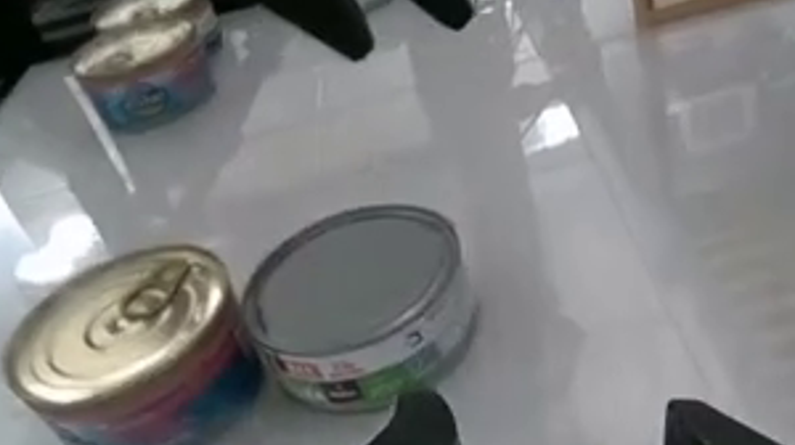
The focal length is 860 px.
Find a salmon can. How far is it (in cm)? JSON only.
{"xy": [141, 67], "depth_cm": 53.2}
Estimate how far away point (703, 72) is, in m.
0.449
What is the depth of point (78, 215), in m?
0.484
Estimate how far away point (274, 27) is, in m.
0.653
